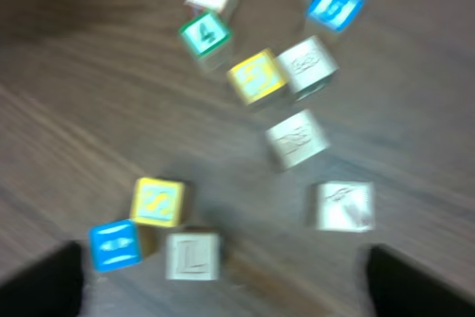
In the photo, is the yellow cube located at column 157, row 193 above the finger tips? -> yes
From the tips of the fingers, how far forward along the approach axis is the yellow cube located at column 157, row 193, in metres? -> 0.104 m
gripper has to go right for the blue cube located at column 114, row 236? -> no
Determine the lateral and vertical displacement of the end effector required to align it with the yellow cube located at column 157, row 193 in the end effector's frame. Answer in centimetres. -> 5.1 cm to the left / 4.5 cm down
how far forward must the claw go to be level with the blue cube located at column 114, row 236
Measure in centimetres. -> 8.9 cm
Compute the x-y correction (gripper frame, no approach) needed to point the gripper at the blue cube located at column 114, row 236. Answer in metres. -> 0.080 m to the left / 0.070 m down
